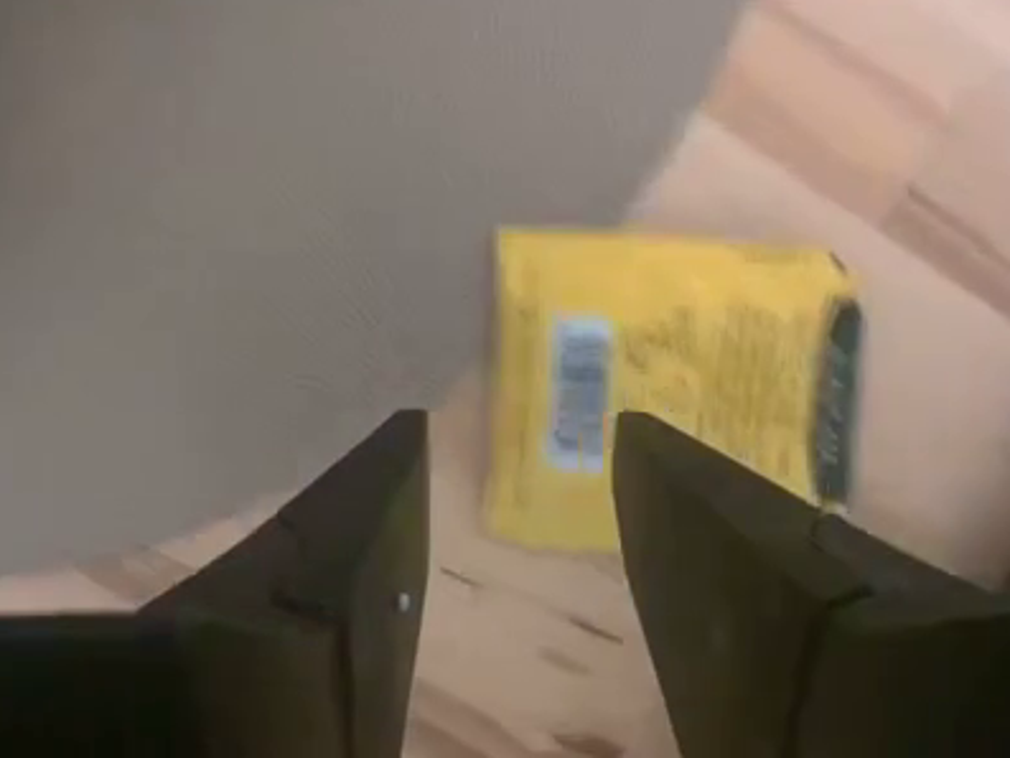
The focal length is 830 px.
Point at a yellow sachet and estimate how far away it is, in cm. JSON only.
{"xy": [683, 329], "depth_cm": 17.1}
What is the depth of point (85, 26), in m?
0.164
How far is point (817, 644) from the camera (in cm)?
6.1
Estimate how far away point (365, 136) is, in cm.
16.9
